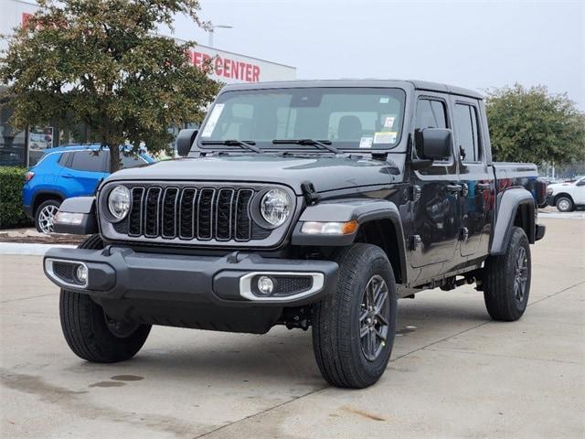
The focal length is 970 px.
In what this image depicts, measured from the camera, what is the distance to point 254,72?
34375 millimetres

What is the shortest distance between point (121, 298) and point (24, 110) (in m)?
11.0

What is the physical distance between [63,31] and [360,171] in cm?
1113

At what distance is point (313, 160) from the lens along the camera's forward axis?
6.26m

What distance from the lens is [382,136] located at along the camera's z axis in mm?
6855

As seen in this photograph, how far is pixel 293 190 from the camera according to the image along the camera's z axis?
5477 millimetres

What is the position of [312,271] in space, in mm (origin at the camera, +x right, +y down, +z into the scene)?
(106, 279, 5258)

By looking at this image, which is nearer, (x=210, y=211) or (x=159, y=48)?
(x=210, y=211)

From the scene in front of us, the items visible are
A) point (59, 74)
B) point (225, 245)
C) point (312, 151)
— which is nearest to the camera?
point (225, 245)

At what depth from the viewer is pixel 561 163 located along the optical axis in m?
40.4

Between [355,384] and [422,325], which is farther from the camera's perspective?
[422,325]

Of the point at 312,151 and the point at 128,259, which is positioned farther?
the point at 312,151

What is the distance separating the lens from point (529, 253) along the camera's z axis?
9156mm

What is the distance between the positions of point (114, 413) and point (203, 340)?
7.82 ft

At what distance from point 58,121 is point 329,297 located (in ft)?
39.2

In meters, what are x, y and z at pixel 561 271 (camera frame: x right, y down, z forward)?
(3.73, 0.72, 13.48)

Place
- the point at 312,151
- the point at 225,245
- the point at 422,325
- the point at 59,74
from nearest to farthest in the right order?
the point at 225,245
the point at 312,151
the point at 422,325
the point at 59,74

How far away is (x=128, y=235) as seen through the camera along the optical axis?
5852 millimetres

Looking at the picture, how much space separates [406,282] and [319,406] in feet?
4.83

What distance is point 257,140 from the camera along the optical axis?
23.1ft

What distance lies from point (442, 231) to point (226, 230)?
2.24 meters

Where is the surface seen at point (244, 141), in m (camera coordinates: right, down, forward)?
(-0.35, -0.57, 7.06)

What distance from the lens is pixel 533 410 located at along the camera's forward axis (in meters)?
5.44
